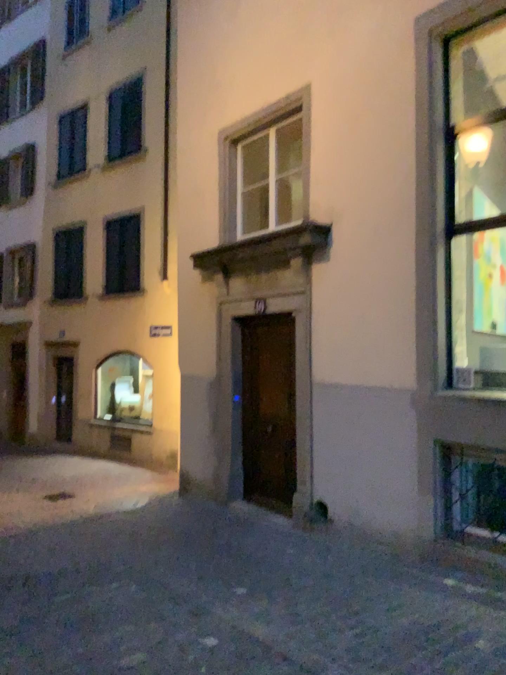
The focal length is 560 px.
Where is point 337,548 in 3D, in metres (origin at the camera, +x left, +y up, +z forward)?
(-0.72, -1.83, 4.69)

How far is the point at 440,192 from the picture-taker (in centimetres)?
464

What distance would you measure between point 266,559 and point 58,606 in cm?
161

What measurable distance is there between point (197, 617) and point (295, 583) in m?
0.82

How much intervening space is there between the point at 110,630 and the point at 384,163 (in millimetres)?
4159

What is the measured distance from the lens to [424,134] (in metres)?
4.67

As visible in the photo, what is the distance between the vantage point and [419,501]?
186 inches

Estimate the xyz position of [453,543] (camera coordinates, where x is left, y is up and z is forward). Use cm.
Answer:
(-162, -171, 449)

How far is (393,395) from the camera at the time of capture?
4.86 meters

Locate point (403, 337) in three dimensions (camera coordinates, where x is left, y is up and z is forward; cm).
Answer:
(-130, -6, 482)

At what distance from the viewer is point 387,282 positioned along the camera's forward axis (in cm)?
492

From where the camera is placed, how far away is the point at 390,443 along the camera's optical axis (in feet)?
16.0

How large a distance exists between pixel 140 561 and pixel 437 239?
3.59 meters

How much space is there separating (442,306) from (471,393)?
75cm

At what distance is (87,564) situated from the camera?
4.52 meters

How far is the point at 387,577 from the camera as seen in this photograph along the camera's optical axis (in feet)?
13.3

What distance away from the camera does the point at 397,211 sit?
4.89m
